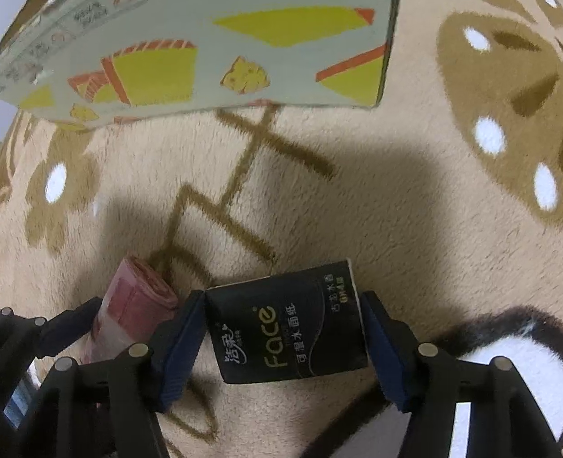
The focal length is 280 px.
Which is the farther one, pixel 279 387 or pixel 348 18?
pixel 279 387

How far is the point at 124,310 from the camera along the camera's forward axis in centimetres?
12.1

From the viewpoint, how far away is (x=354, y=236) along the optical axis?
12.4 cm

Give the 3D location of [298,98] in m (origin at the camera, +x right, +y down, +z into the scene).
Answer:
(0.009, -0.066, 0.129)

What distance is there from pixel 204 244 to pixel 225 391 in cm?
8.1

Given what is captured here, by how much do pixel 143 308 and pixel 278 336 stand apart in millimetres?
70

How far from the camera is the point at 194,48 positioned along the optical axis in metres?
0.088

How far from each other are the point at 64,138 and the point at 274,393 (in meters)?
0.260

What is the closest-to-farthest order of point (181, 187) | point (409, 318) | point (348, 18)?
point (348, 18)
point (409, 318)
point (181, 187)

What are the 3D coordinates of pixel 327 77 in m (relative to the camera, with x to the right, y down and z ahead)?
(0.020, -0.067, 0.108)

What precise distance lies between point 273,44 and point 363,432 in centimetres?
18.4

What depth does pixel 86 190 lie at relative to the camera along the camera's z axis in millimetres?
165

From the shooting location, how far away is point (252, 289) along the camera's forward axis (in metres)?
0.107

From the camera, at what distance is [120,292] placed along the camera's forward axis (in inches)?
4.83

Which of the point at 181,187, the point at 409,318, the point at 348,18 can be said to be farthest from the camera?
the point at 181,187

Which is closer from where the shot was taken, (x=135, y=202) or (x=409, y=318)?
(x=409, y=318)

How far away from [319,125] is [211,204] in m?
0.070

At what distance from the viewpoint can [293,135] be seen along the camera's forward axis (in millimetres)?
137

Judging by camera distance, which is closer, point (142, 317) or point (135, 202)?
point (142, 317)

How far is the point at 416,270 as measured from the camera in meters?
0.116

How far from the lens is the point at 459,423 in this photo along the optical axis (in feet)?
0.322

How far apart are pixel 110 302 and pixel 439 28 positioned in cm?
25.8

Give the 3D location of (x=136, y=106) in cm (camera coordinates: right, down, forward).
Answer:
(-8.9, -7.5, 14.1)
